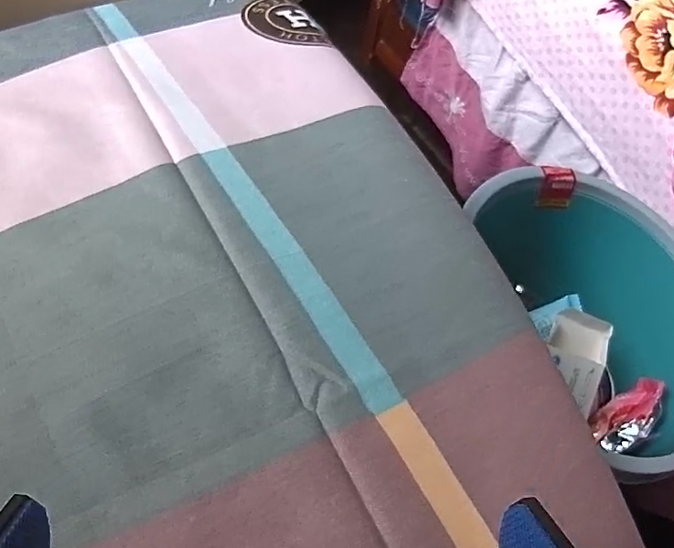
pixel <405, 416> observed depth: 0.21 m
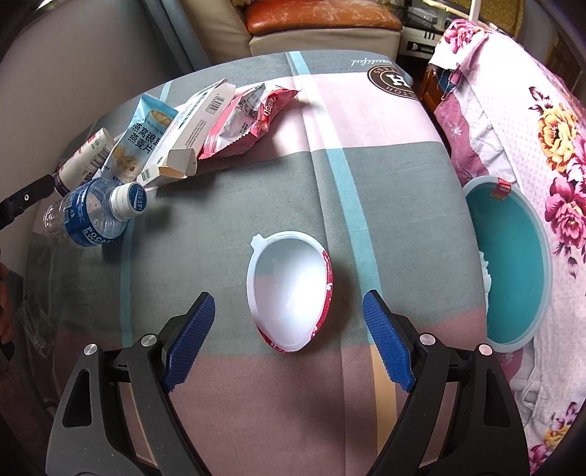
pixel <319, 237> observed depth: 0.16 m
